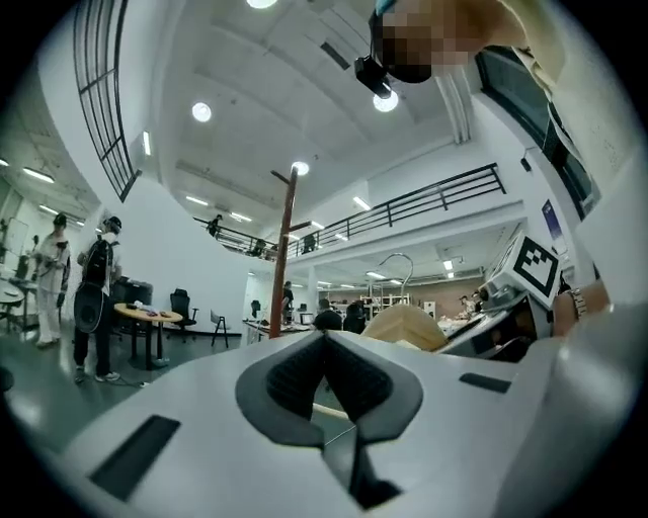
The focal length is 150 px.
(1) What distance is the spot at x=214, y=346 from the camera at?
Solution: 2776 millimeters
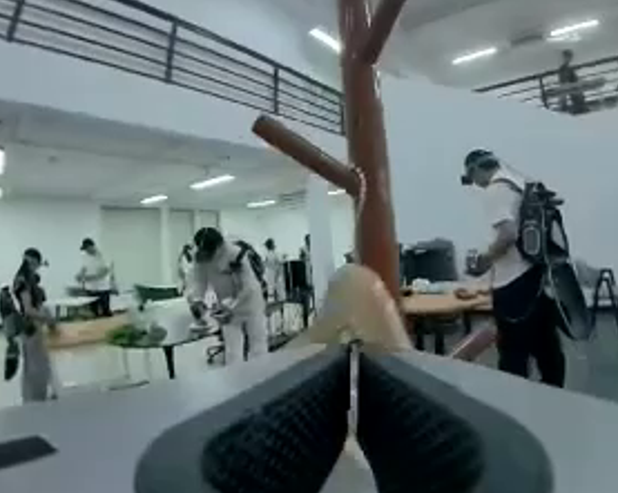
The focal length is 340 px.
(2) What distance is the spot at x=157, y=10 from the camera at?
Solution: 3066 millimeters
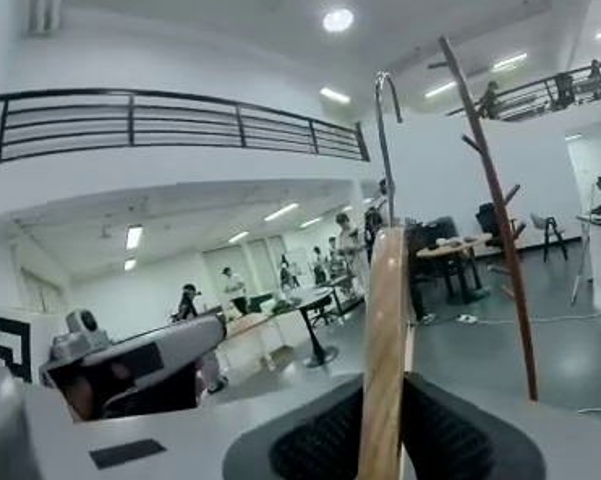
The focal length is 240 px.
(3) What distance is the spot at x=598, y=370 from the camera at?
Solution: 631 millimeters
